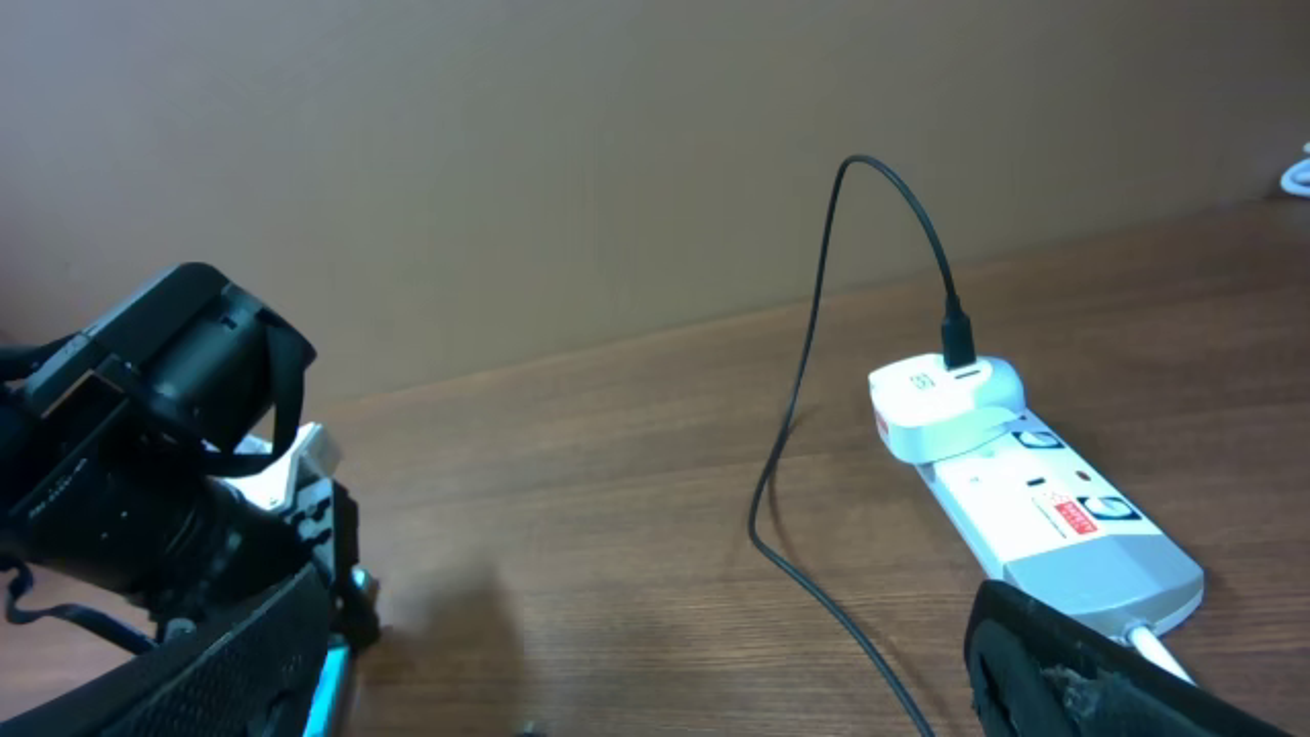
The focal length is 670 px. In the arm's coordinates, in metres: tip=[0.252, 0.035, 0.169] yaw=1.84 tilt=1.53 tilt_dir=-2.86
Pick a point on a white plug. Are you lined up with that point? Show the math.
White plug: at (944, 408)
Spot straight below the gripper: below the image
Error right in the image ≈ 0.107 m
Error up in the image ≈ 0.206 m
Image right, in the arm's axes = (cos(yaw), sin(yaw)) = (cos(1.84), sin(1.84)) = (-0.266, 0.964)
Image up, in the arm's axes = (-sin(yaw), cos(yaw)) = (-0.964, -0.266)
Move = error right × image right + error up × image up = 0.107 × (-0.266, 0.964) + 0.206 × (-0.964, -0.266) = (-0.227, 0.048) m
New position = tip + move = (0.252, 0.035) + (-0.227, 0.048) = (0.025, 0.083) m
Length of the move = √((-0.227)² + 0.048²) = 0.232 m
Lined up (within 0.02 m)? 0.232 ≥ 0.02, so no
